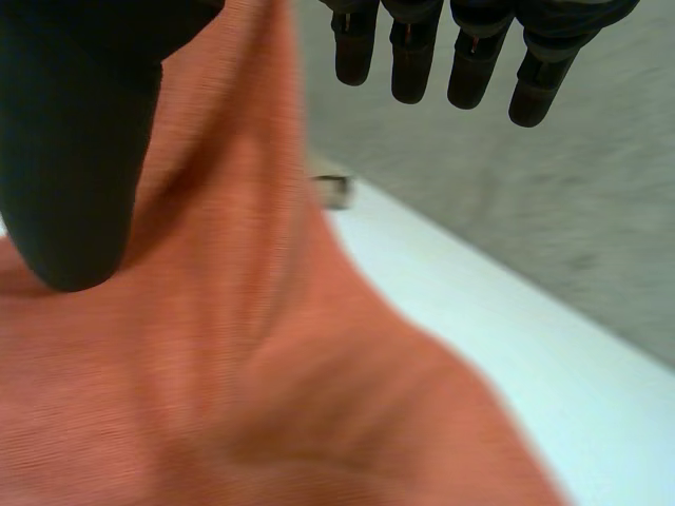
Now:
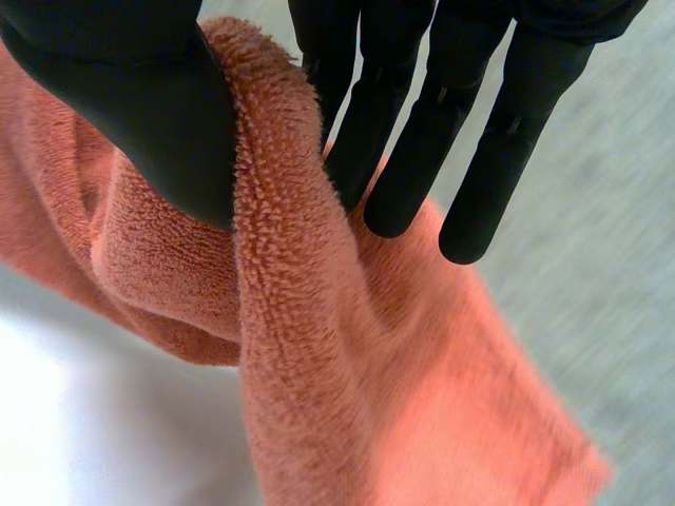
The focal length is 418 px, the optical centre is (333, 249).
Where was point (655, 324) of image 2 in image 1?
out of view
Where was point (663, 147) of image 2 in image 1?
out of view
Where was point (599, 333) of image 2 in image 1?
out of view
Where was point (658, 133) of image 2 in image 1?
out of view
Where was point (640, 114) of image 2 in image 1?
out of view
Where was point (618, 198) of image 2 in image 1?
out of view
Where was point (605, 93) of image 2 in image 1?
out of view
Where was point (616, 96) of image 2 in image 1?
out of view
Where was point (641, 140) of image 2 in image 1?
out of view
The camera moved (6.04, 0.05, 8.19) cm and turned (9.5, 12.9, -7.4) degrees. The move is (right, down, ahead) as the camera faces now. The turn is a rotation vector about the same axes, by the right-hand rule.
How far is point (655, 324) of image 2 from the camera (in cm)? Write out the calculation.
Same point in image 1: out of view, so can't triangulate
Depth by eye ≈ 48.7 cm
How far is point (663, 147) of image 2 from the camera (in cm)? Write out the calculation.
Same point in image 1: out of view, so can't triangulate
Depth by eye ≈ 49.3 cm
